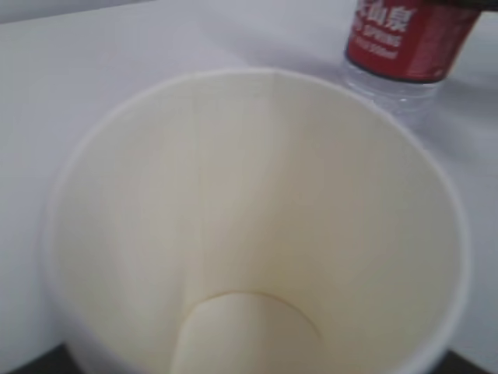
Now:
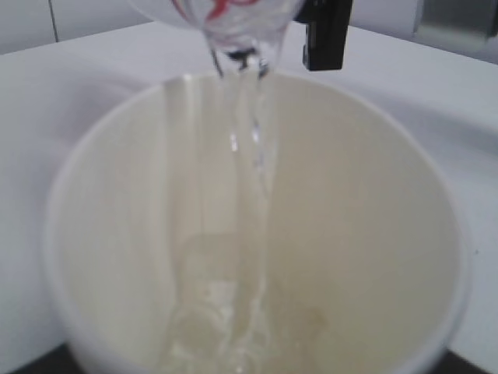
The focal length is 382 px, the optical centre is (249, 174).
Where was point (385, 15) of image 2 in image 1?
out of view
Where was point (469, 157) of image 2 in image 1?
out of view
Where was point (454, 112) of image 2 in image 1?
out of view
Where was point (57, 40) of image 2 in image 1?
out of view
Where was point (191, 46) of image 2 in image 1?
out of view
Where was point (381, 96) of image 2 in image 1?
out of view
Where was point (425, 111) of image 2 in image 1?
out of view
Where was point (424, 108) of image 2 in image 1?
out of view
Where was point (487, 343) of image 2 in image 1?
out of view
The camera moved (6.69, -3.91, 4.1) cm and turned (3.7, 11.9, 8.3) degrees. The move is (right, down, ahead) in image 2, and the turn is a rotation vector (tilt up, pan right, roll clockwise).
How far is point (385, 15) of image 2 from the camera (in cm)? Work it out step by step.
In image 1: out of view, so can't triangulate
Estimated depth: about 59.6 cm
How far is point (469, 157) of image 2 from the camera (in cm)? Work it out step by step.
In image 1: out of view, so can't triangulate
Estimated depth: about 29.9 cm
